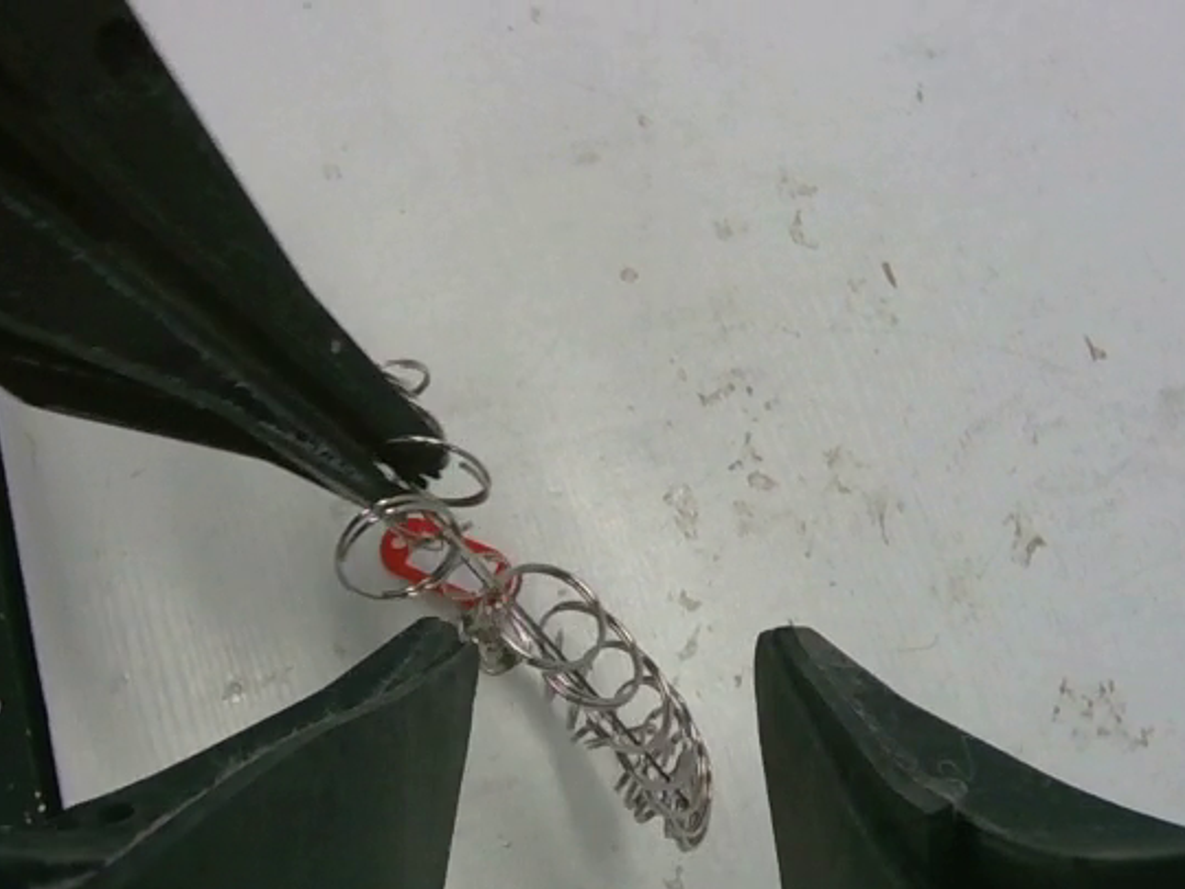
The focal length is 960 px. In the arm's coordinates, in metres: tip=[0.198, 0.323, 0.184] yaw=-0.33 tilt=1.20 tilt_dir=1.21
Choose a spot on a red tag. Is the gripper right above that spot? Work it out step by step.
Red tag: pixel (413, 569)
Spot straight below the gripper: (563, 752)
Offset right in the image ≈ -0.054 m
Offset up in the image ≈ 0.061 m
Image right, in the arm's axes = (cos(yaw), sin(yaw)) = (cos(-0.33), sin(-0.33)) = (0.946, -0.324)
Image up, in the arm's axes = (-sin(yaw), cos(yaw)) = (0.324, 0.946)
Move = offset right × image right + offset up × image up = -0.054 × (0.946, -0.324) + 0.061 × (0.324, 0.946) = (-0.031, 0.075) m
Goal = tip + move = (0.198, 0.323) + (-0.031, 0.075) = (0.167, 0.398) m
Distance to move = √((-0.031)² + 0.075²) = 0.081 m
Lined up (within 0.02 m)? 0.081 ≥ 0.02, so no
